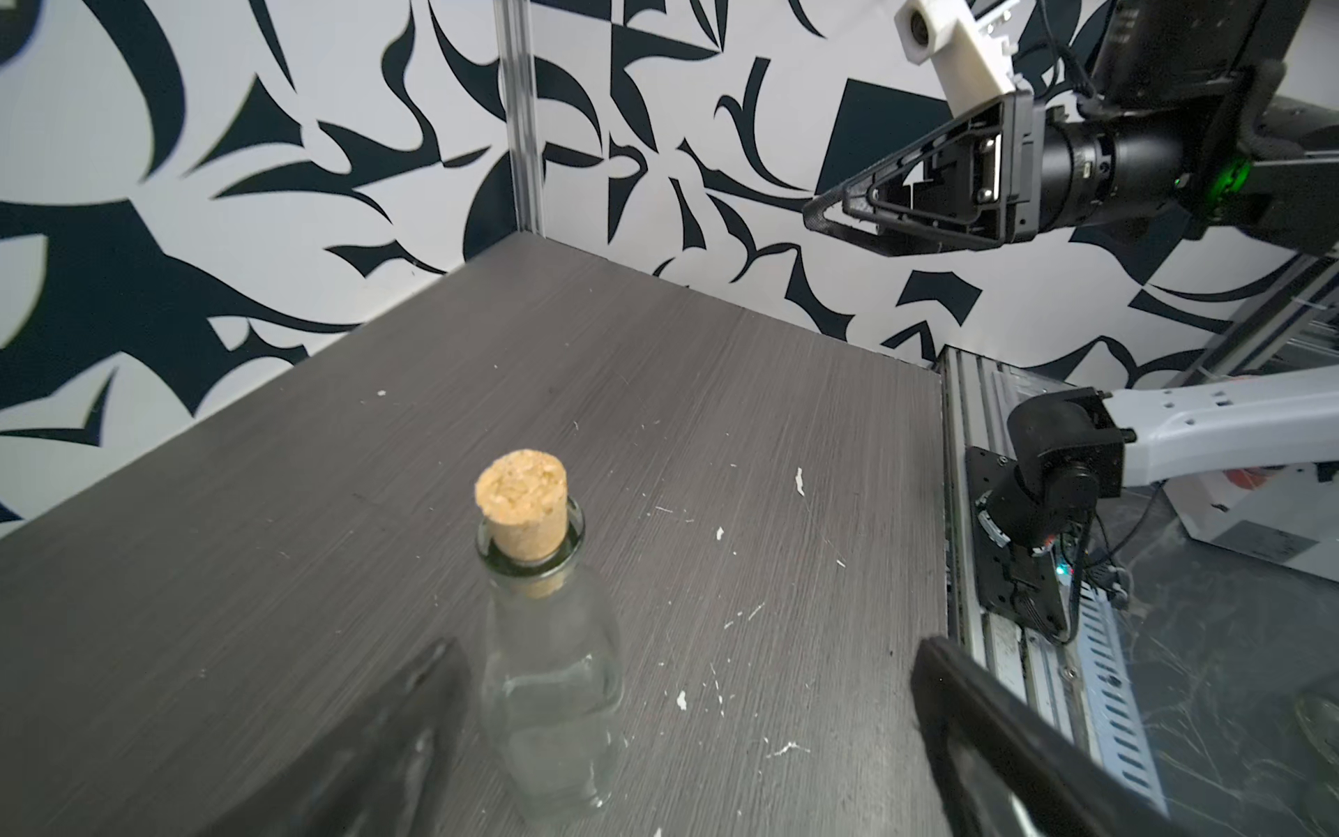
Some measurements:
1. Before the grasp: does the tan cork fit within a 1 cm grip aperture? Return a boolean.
False
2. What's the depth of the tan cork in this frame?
About 13.7 cm
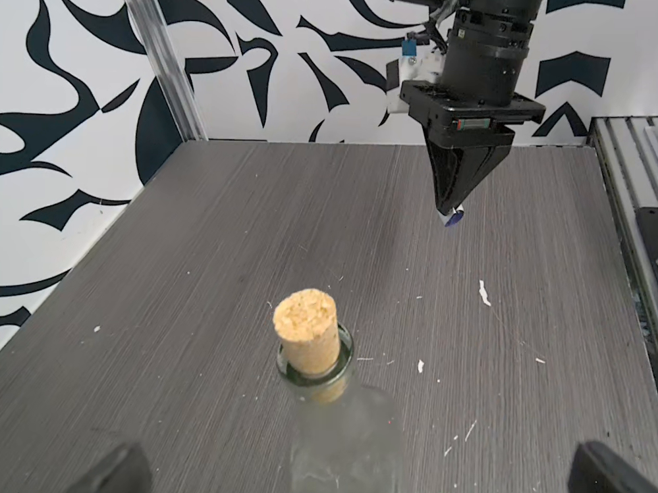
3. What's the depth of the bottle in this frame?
About 19.6 cm
